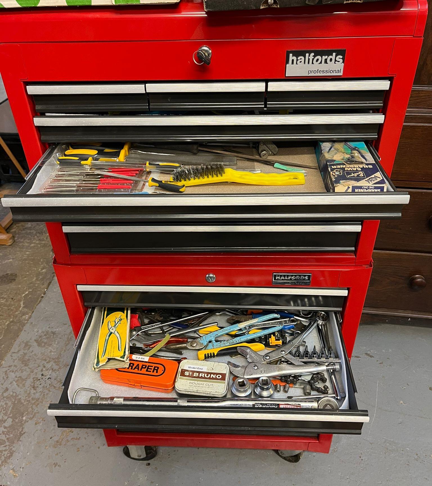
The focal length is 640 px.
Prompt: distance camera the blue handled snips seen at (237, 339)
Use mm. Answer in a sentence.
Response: From the viewpoint of this photo, the blue handled snips seen at (237, 339) is 1260 mm away.

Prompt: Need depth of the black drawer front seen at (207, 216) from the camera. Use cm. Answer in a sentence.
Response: The black drawer front seen at (207, 216) sits 103.1 cm from the camera.

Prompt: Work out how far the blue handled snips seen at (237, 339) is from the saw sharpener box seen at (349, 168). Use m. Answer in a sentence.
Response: Measured point to point, the blue handled snips seen at (237, 339) and the saw sharpener box seen at (349, 168) are 0.413 m apart.

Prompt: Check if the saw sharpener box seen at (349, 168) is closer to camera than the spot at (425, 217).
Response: Yes

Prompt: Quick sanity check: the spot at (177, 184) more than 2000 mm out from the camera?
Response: No

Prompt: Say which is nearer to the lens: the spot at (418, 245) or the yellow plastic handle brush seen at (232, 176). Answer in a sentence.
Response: Depth-wise, of the spot at (418, 245) and the yellow plastic handle brush seen at (232, 176), the nearer is the yellow plastic handle brush seen at (232, 176).

